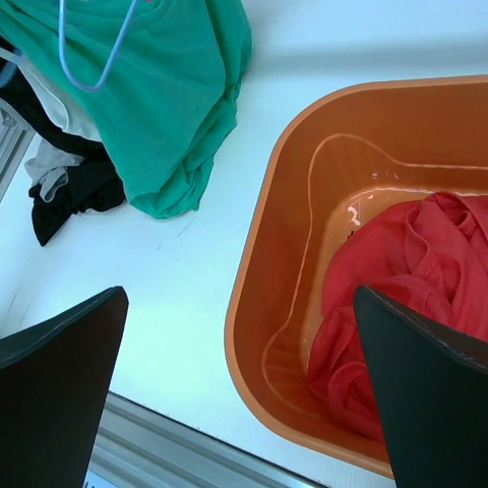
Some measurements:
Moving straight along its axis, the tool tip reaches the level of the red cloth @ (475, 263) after 4in.
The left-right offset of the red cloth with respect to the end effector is 7in right.
